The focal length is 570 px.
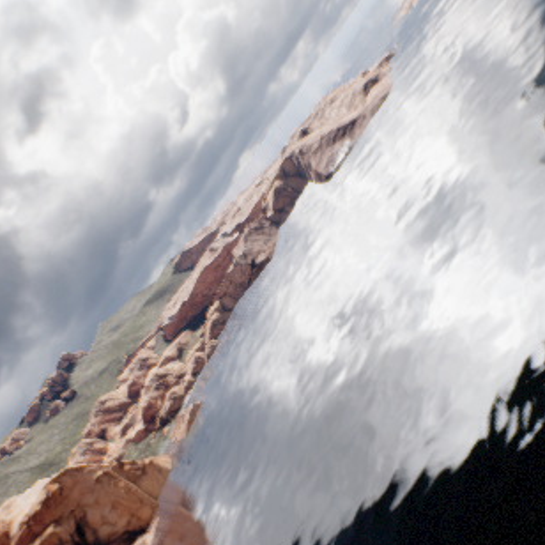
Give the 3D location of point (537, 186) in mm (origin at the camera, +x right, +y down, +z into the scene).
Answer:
(26626, -8396, 55210)

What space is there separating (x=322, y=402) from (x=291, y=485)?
11089 millimetres

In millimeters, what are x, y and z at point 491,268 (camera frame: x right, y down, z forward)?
(21516, -302, 53574)

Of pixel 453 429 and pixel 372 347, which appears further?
pixel 372 347

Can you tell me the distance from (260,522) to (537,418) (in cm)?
3918

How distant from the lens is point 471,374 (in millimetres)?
46014

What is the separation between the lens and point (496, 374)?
141ft

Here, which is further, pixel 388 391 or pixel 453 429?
pixel 388 391

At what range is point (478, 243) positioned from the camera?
5872 centimetres

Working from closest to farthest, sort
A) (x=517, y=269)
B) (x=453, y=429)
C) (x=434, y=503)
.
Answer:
(x=434, y=503) < (x=453, y=429) < (x=517, y=269)

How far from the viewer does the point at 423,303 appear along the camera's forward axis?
61.6 metres

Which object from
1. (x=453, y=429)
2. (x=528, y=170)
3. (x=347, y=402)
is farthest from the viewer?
(x=347, y=402)

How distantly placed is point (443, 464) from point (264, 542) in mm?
27807

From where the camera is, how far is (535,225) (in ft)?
168

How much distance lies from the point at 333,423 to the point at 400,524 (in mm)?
21394

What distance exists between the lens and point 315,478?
5918 cm

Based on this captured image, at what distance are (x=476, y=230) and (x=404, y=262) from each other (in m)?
13.9

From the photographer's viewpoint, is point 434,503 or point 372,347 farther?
point 372,347

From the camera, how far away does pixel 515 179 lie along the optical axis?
197 feet

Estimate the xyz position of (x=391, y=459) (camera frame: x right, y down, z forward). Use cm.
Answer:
(1096, 1689, 4878)

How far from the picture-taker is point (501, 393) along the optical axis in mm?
41194

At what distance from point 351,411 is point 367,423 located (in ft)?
16.2

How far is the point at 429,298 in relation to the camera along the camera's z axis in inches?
2409
